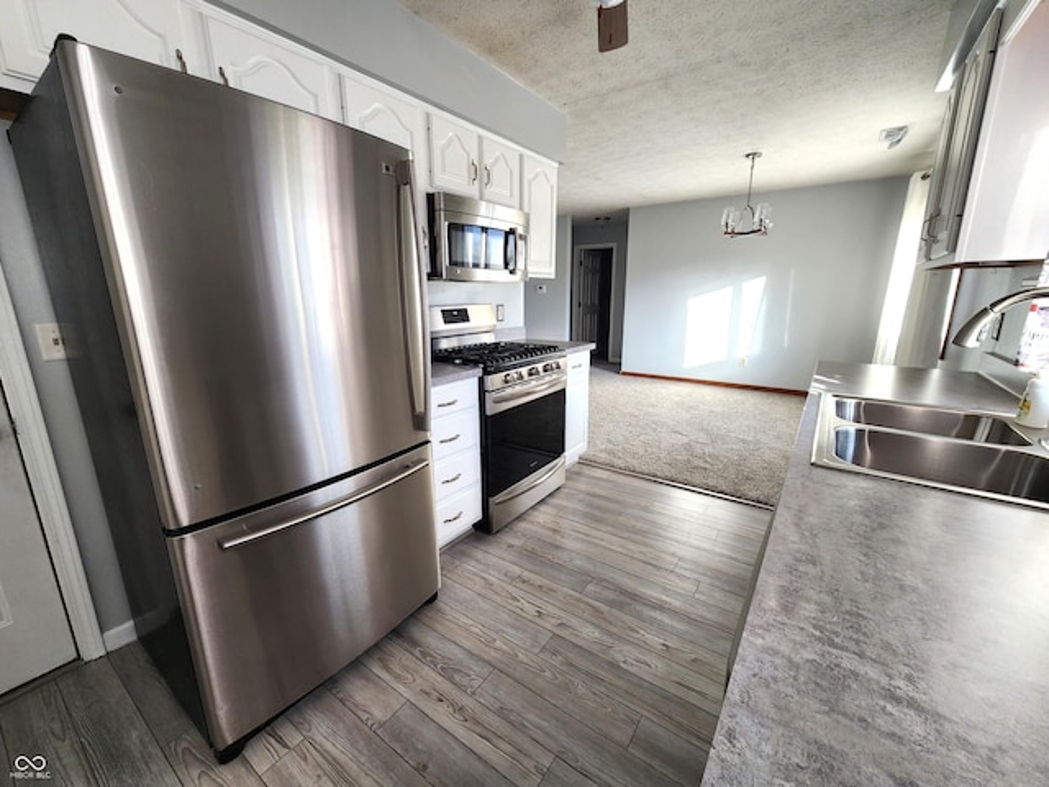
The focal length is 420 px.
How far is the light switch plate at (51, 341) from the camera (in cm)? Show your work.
Edges: (46, 322), (54, 361)
Actual span ≈ 13.1 cm
Span in the image = √((54 - 46)² + (361 - 322)²) = 40 px
Distance = focal length · actual span / span in the image = 420 · 13.1 / 40 = 137.6 cm
